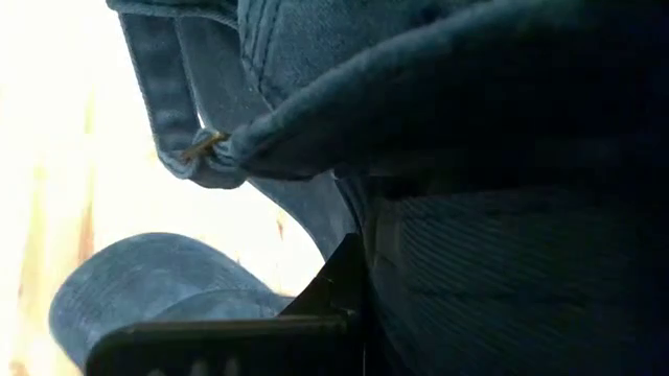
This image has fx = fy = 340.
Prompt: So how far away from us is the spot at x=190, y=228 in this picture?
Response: Roughly 12.2 inches.

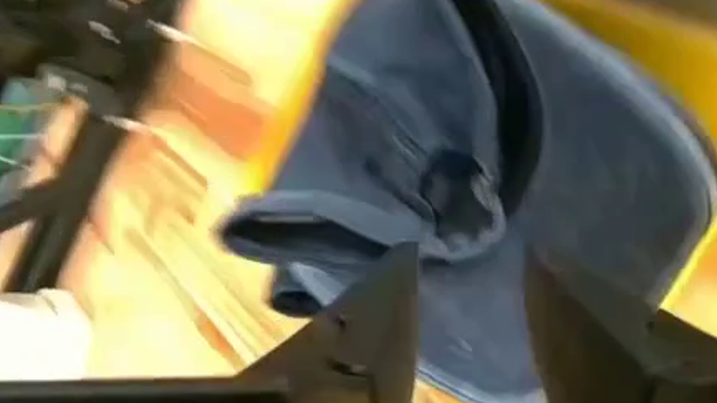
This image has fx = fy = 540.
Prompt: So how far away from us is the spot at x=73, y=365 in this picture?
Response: Roughly 22.4 inches.

